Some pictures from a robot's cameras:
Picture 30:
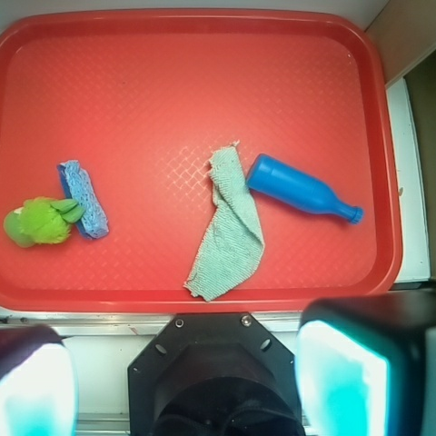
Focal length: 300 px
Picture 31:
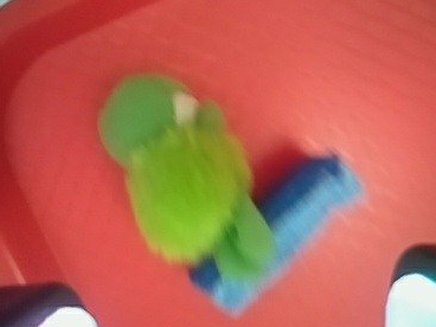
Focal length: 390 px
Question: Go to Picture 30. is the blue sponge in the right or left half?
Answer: Left

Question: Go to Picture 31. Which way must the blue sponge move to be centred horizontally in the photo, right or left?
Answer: Left

